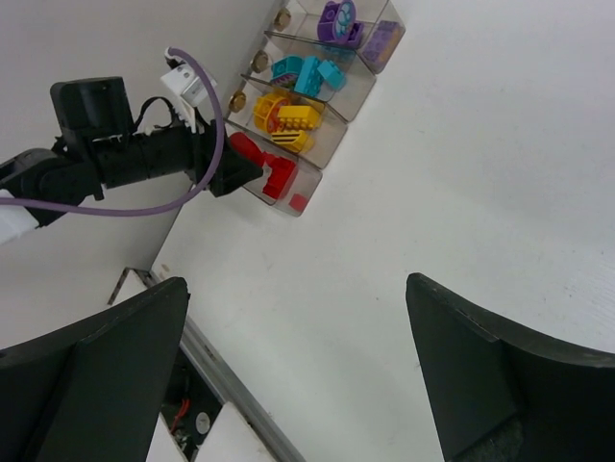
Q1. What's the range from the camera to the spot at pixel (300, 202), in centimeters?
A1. roughly 55.6 cm

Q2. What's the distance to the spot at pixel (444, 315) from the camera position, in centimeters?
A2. roughly 10.6 cm

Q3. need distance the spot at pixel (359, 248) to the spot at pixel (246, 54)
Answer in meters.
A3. roughly 0.546 m

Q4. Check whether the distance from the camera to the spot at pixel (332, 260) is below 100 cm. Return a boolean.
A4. true

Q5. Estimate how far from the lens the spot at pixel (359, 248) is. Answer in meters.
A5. roughly 0.487 m

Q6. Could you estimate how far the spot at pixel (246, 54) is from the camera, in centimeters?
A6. roughly 80.2 cm

